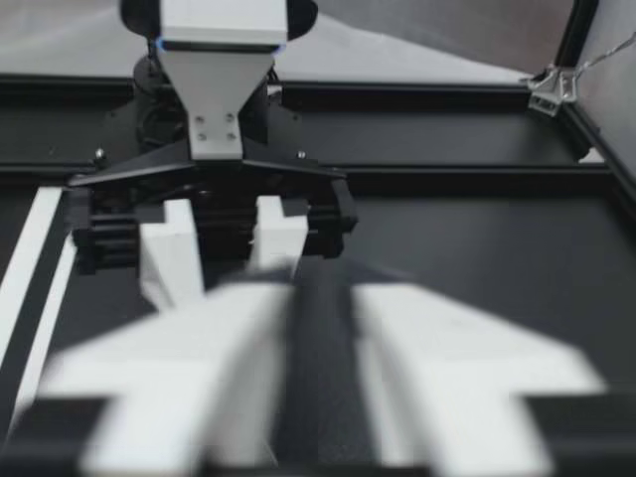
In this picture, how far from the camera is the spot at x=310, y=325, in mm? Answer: 470 mm
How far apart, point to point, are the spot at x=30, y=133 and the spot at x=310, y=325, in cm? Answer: 36.1 cm
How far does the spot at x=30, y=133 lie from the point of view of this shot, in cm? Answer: 62.4 cm
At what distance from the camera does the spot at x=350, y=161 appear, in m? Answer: 0.619 m
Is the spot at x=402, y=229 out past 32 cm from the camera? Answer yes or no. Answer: Yes
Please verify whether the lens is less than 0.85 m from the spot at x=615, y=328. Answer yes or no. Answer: Yes
